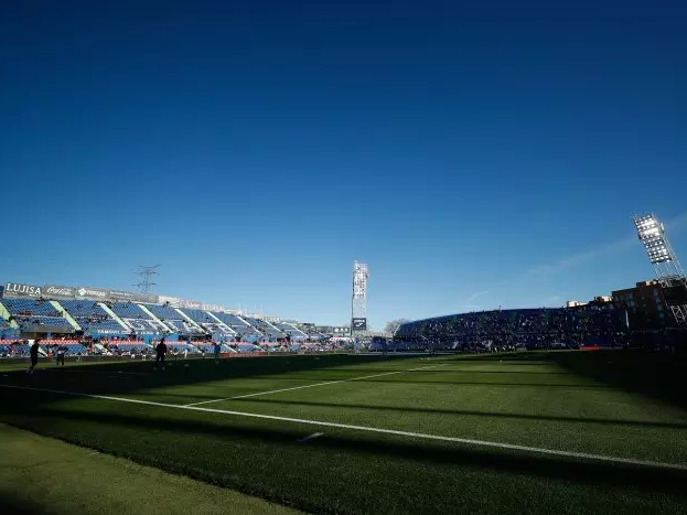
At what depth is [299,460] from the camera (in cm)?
433

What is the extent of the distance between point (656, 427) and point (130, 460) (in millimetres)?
7437

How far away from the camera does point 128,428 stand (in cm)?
635

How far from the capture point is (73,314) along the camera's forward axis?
5470 centimetres

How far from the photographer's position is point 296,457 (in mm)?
4464

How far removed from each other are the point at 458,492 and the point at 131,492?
3.16m

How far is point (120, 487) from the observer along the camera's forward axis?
385 cm

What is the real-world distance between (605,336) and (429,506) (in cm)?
8757

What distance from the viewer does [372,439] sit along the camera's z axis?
17.1 ft

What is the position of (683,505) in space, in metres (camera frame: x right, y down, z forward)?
(2.74, 2.00, 2.90)

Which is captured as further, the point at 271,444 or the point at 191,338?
the point at 191,338

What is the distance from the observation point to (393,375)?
54.1ft

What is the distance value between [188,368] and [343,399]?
16.4 metres

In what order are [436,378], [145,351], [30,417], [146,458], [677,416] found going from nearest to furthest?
1. [146,458]
2. [677,416]
3. [30,417]
4. [436,378]
5. [145,351]

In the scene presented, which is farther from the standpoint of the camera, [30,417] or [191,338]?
[191,338]

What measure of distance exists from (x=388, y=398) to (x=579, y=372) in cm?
1158

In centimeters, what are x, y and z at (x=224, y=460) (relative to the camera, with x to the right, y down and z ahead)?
(-140, 240, 442)

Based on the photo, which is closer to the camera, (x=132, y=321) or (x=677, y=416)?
(x=677, y=416)

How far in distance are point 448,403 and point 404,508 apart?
5.69 m

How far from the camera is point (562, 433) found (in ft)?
17.2

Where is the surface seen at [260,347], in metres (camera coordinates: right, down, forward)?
(-14.78, 16.37, 67.13)

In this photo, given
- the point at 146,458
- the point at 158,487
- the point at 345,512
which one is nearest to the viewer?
the point at 345,512

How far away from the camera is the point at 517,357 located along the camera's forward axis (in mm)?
32414
